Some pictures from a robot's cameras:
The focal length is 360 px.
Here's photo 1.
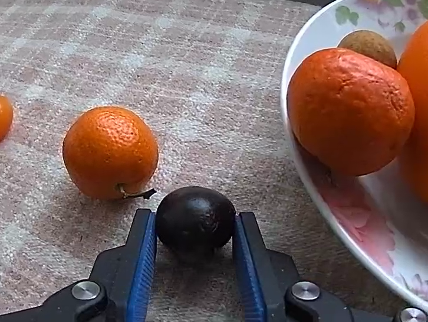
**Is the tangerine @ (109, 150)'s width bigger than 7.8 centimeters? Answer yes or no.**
no

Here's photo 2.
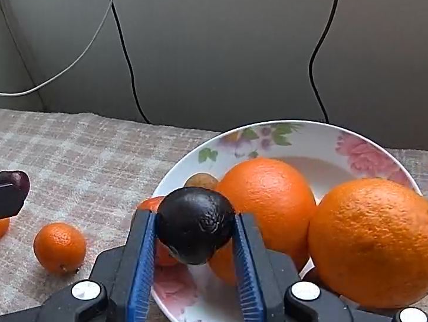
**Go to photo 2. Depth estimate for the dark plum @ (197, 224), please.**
about 11.3 centimeters

